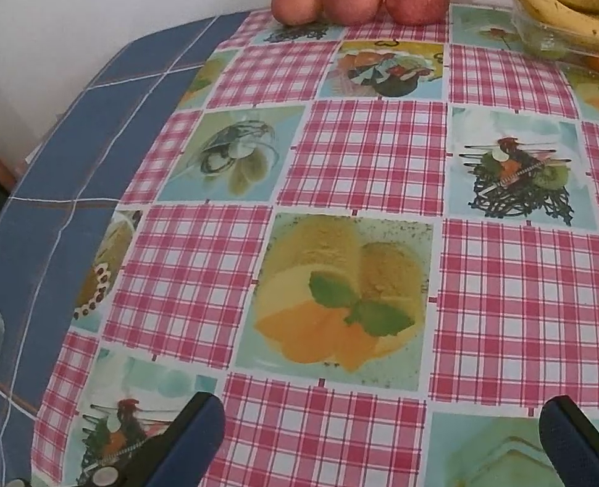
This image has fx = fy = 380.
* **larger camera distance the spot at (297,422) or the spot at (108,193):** the spot at (108,193)
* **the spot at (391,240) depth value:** 24 centimeters
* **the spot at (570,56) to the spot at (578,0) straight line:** 7 centimeters
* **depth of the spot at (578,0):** 26 centimeters
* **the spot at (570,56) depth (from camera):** 30 centimeters
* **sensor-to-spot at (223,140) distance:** 34 centimeters
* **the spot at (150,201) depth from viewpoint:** 33 centimeters
